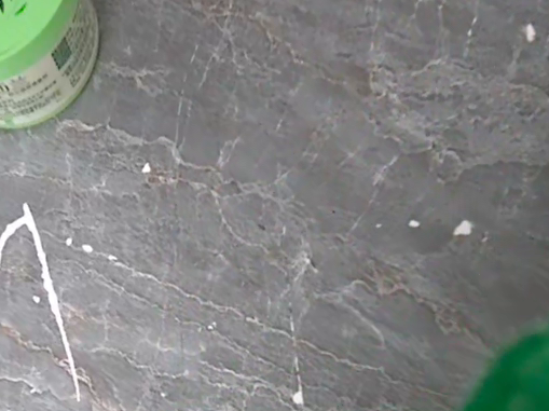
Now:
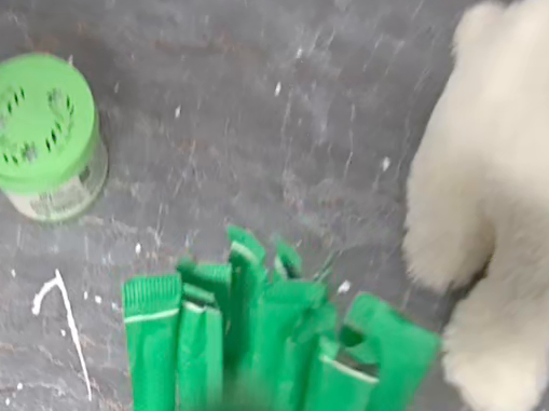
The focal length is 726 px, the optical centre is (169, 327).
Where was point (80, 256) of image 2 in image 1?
[59, 181]
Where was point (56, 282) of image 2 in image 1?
[24, 222]
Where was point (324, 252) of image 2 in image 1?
[431, 175]
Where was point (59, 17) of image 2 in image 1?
out of view
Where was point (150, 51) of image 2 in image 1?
out of view
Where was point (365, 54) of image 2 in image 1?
out of view
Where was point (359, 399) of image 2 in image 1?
moved
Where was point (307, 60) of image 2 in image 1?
out of view
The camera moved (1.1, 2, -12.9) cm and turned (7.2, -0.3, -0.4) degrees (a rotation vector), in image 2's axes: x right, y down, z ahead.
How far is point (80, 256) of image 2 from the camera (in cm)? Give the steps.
Match in image 1: (59, 181)
Lens distortion: small, but non-square pixels can throw off triangulation
Depth by eye ≈ 39.7 cm
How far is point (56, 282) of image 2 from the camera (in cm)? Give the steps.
Match in image 1: (24, 222)
Lens distortion: small, but non-square pixels can throw off triangulation
Depth by eye ≈ 39.5 cm
